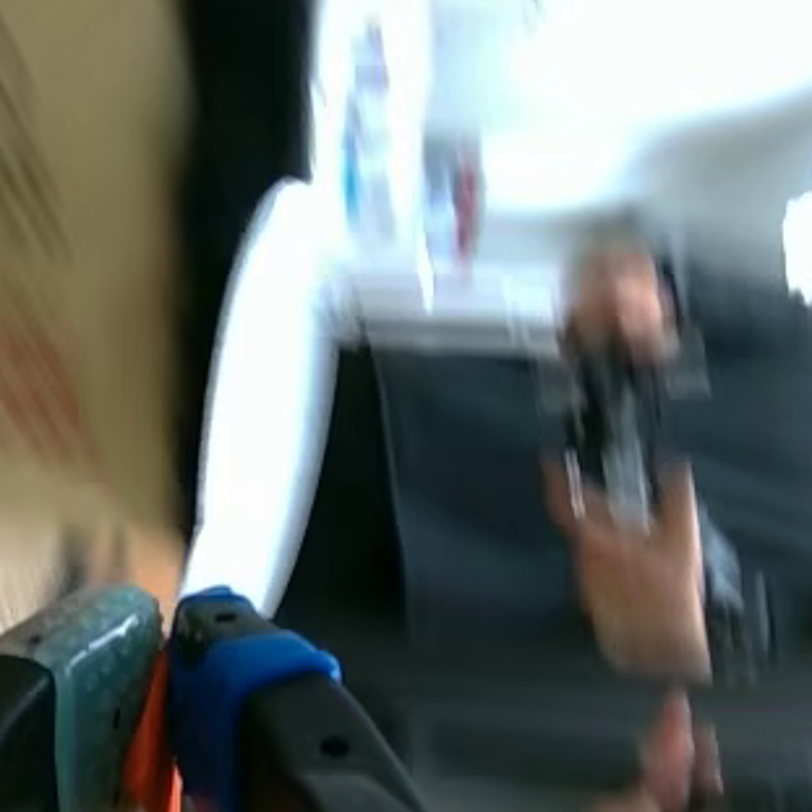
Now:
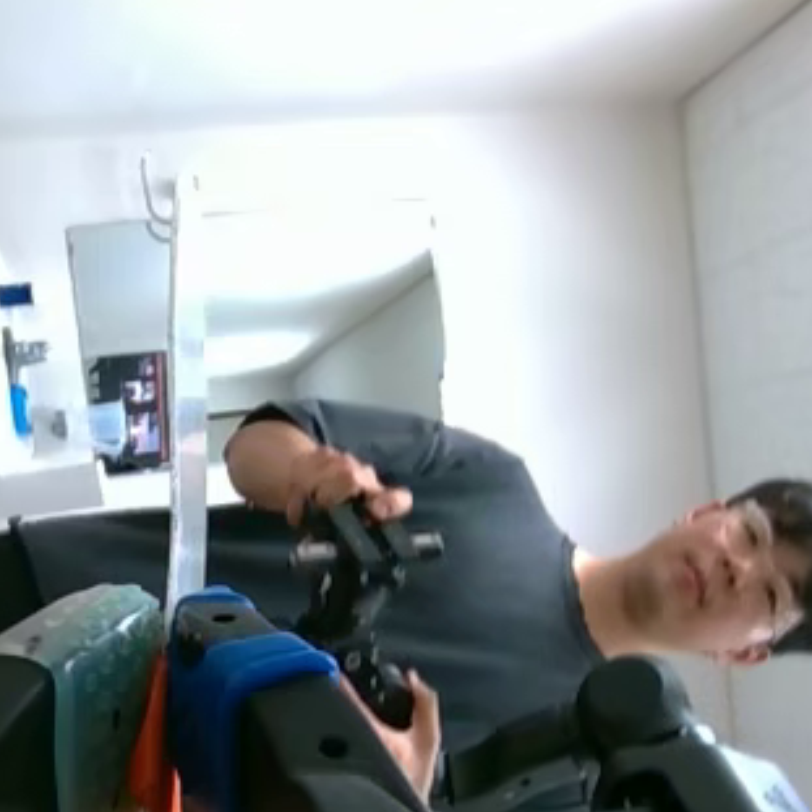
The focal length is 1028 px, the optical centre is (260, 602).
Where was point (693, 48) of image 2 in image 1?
out of view
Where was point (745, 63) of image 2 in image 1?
out of view
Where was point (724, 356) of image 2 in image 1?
out of view
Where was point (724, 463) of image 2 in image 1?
out of view
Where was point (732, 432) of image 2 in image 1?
out of view
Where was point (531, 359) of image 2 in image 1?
out of view
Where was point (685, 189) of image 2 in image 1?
out of view
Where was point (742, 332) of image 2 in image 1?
out of view
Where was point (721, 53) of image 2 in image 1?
out of view
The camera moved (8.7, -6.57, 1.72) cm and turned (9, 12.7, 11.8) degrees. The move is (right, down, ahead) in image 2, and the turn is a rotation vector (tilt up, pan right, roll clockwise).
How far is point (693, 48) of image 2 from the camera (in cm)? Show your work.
Match in image 1: out of view, so can't triangulate
Depth by eye ≈ 227.9 cm
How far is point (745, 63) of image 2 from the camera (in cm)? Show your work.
Match in image 1: out of view, so can't triangulate
Depth by eye ≈ 228.4 cm
